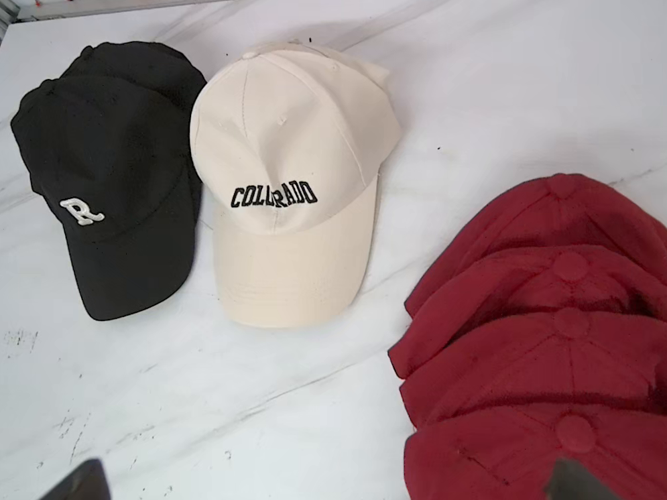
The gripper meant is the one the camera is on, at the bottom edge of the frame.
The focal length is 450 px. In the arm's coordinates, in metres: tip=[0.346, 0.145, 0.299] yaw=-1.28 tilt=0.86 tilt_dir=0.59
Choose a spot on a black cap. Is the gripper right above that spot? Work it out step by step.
Black cap: at (102, 135)
Where the gripper would land: (432, 440)
Error right in the image ≈ -0.277 m
Error up in the image ≈ 0.232 m
Image right, in the arm's axes = (cos(yaw), sin(yaw)) = (cos(-1.28), sin(-1.28)) = (0.287, -0.958)
Image up, in the arm's axes = (-sin(yaw), cos(yaw)) = (0.958, 0.287)
Move = error right × image right + error up × image up = -0.277 × (0.287, -0.958) + 0.232 × (0.958, 0.287) = (0.143, 0.332) m
New position = tip + move = (0.346, 0.145) + (0.143, 0.332) = (0.489, 0.477) m
Distance to move = √(0.143² + 0.332²) = 0.361 m
Lined up (within 0.02 m)? 0.361 ≥ 0.02, so no
